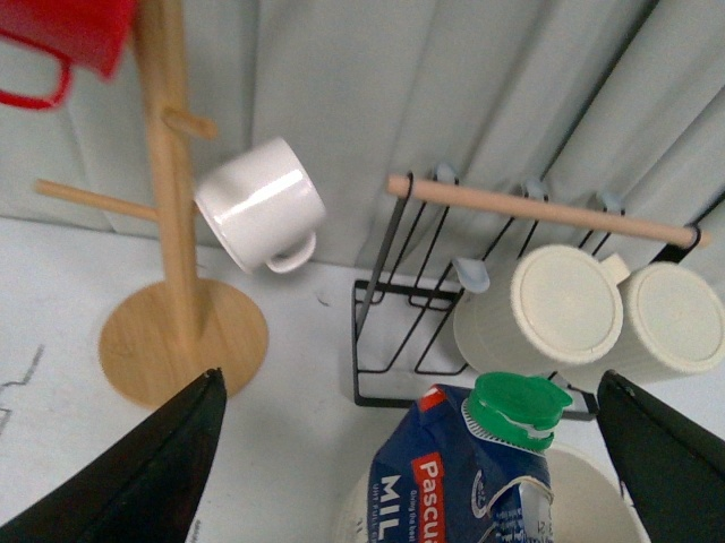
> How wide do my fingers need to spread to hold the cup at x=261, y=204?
0.065 m
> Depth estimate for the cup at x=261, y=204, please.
0.272 m
